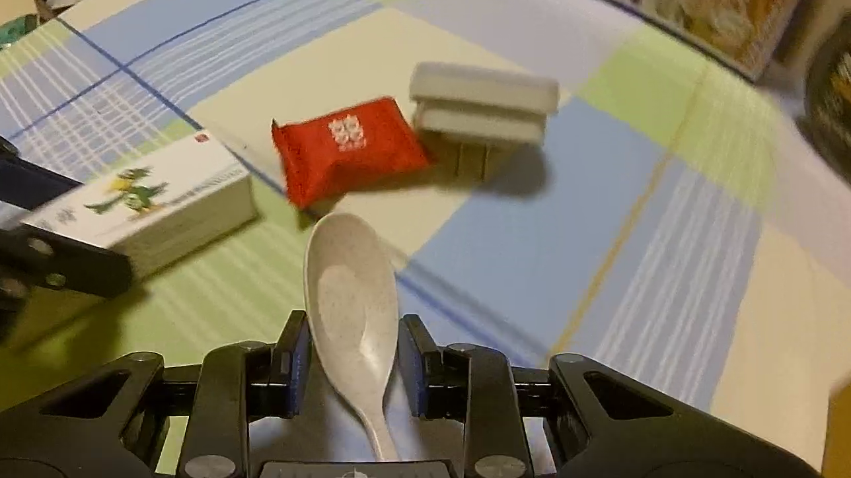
Input: How much is the width of the red candy packet, in centimeters? No need to be exact. Number only.
Output: 4
Input: Which one is farther, camera-wise: the spoon or the red candy packet?
Output: red candy packet
Input: how far is it the red candy packet @ 342,151 to the spoon @ 349,282
[centimeters] No need to be exact. Number only.
Output: 8
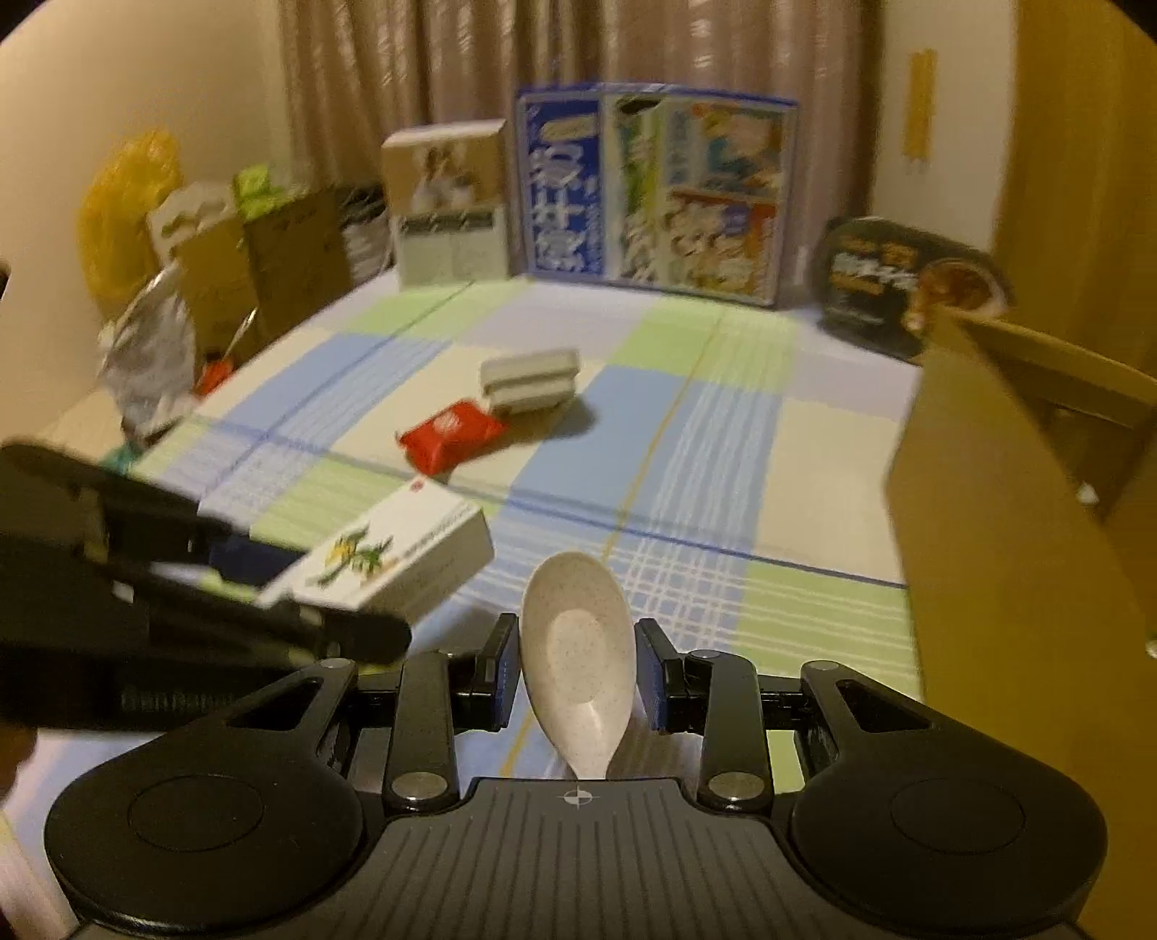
Input: Which one is farther, camera-wise: the box @ 407,553 or the red candy packet?
Output: red candy packet
Input: how far is it the box @ 407,553 to the spoon @ 576,631
[centimeters] No need to be exact. Number only.
Output: 8
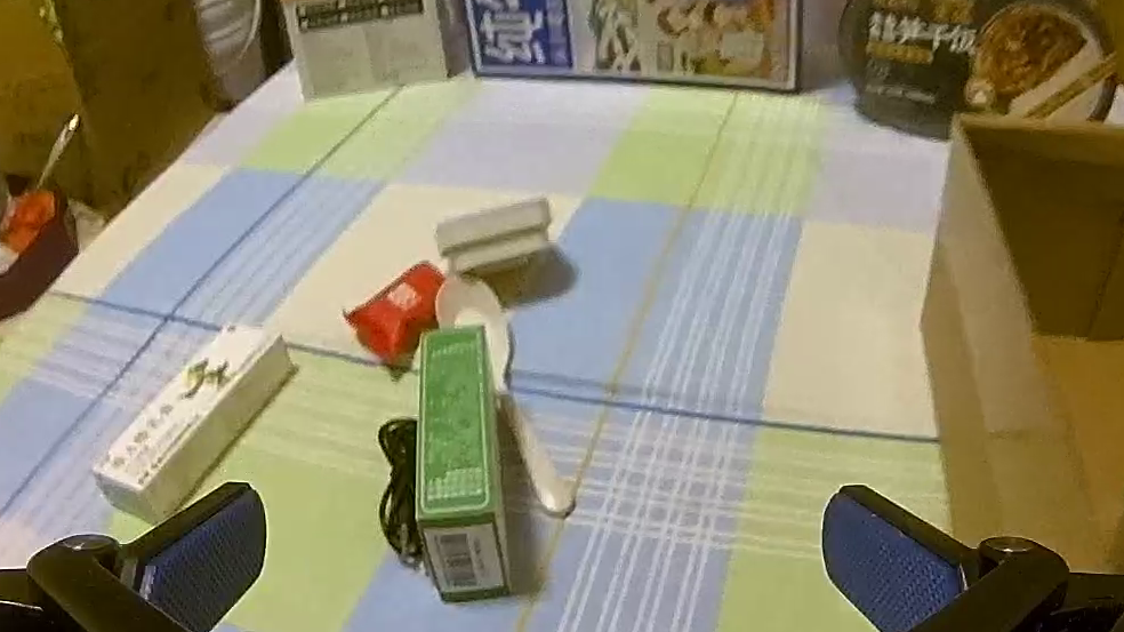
Input: Which one is farther, camera-wise: the white box @ 219,391 or the green medicine box @ 455,478?
Output: white box
Input: how far is it the white box @ 219,391 to the cardboard box @ 1083,375
[centimeters] No need to be exact. Number only.
Output: 45
